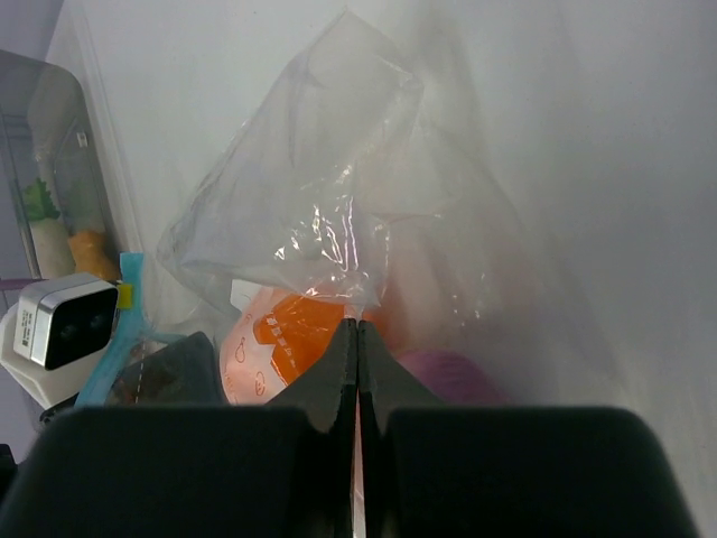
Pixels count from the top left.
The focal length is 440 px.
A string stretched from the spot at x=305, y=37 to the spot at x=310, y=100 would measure 3.2cm.
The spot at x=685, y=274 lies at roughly 13.0cm from the camera.
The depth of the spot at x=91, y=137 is 48.6cm.
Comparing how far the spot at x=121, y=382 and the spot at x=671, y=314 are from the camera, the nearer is the spot at x=671, y=314.
